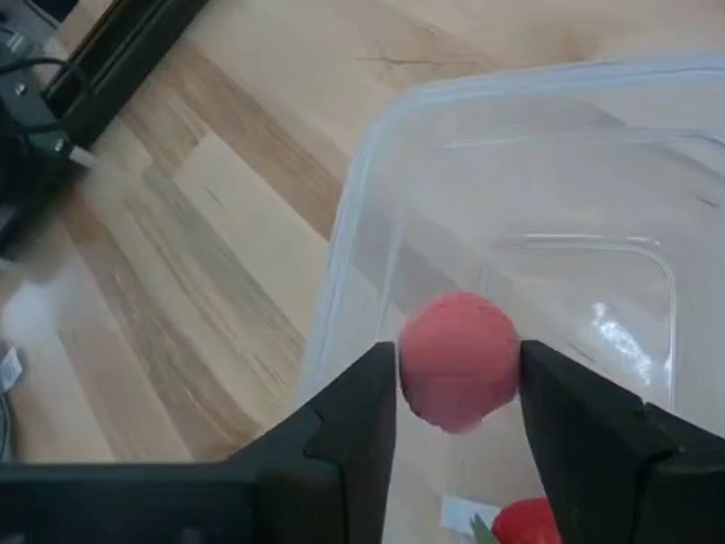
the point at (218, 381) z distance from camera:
28 centimetres
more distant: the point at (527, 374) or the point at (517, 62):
the point at (517, 62)
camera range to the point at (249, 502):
4 centimetres
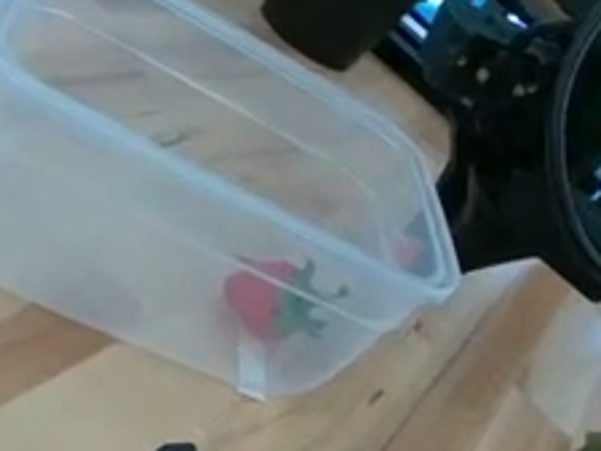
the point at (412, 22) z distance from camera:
81 centimetres
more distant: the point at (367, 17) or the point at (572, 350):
the point at (367, 17)
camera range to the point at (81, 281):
29 centimetres
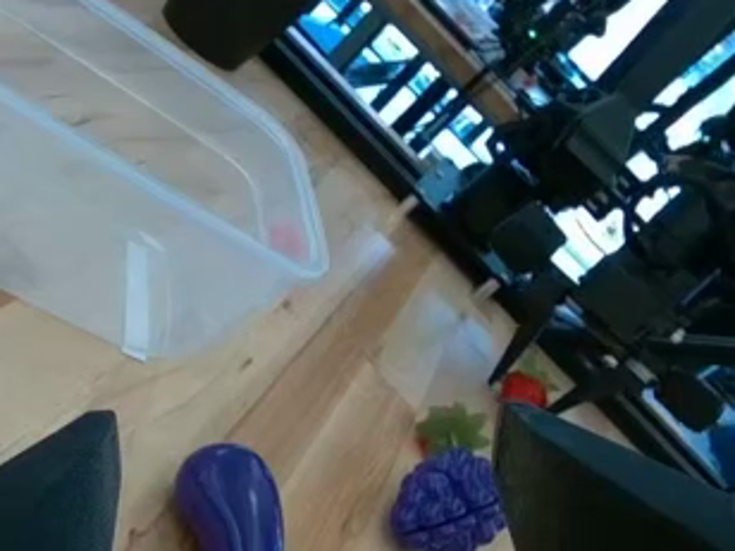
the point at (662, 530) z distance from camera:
7 centimetres
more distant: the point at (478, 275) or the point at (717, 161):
the point at (478, 275)
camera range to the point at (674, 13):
68 centimetres
